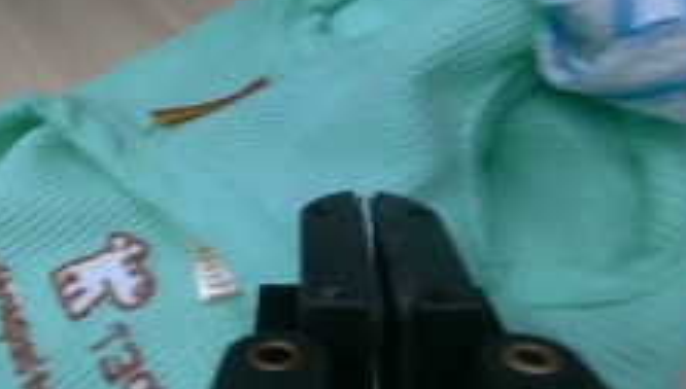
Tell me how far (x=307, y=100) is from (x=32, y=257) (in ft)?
0.254

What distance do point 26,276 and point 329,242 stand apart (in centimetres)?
10.3

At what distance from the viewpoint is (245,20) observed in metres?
0.197

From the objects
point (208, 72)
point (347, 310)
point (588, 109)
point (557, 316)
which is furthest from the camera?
point (208, 72)

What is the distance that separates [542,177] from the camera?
5.87 inches

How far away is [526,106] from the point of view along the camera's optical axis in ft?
0.501

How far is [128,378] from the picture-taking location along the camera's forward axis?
0.144 metres

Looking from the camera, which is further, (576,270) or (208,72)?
(208,72)

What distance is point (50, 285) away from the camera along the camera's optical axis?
0.157 meters

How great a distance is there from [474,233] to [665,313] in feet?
0.119

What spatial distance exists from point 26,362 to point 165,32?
0.107 metres

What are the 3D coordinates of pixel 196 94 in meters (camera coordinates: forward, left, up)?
(0.185, 0.041, 0.028)

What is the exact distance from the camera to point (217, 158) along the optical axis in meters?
0.164

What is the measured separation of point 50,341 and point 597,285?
0.118 metres

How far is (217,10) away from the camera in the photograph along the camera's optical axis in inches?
8.17

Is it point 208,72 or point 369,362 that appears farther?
point 208,72

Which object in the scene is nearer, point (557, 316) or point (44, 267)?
point (557, 316)

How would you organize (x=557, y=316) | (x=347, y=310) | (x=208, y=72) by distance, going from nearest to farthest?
(x=347, y=310) → (x=557, y=316) → (x=208, y=72)

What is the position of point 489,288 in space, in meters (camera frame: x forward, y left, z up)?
(0.137, -0.029, -0.019)

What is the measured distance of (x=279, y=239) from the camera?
14.4cm

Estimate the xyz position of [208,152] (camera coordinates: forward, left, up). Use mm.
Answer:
(165, 34, 10)

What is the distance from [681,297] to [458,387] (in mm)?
70

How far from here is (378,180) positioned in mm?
139
